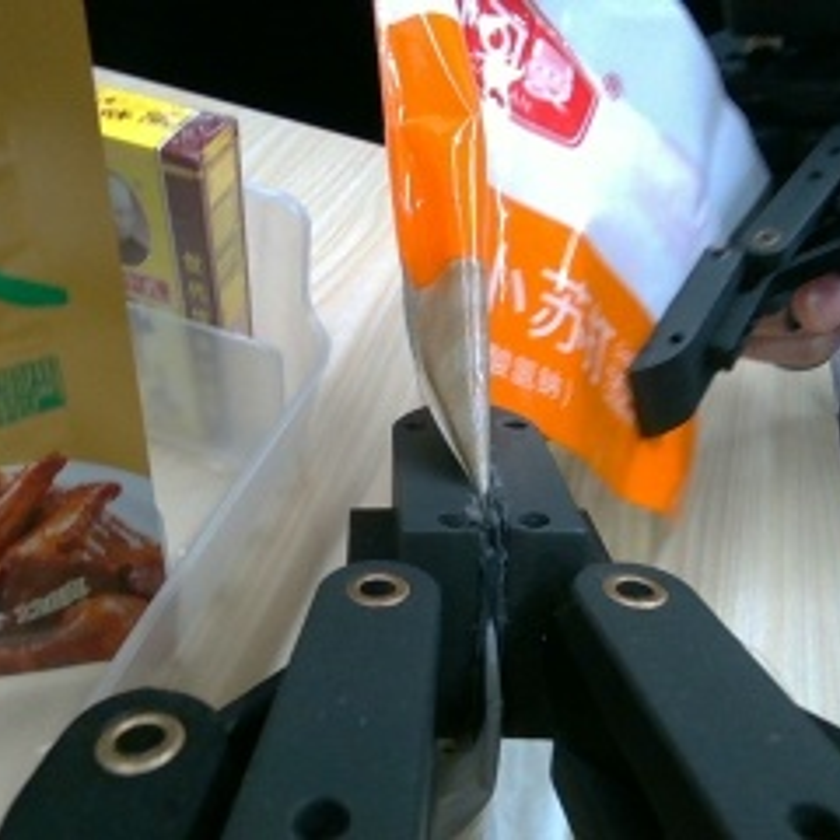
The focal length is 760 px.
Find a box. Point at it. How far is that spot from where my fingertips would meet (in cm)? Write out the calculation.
Where the fingertips would meet: at (457, 470), depth ≈ 11.4 cm
Box: at (173, 159), depth ≈ 19.9 cm
Ahead = object depth - fingertip depth = 19.9 - 11.4 = 8.5 cm
Right of the fingertips ≈ -6.7 cm
Down from the fingertips ≈ -7.6 cm
Distance = √(ahead² + right² + down²) = √(8.5² + (-6.7)² + (-7.6)²) = 13.2 cm
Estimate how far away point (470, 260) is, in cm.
9.1
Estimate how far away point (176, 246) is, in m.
0.222
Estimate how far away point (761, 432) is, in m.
0.339
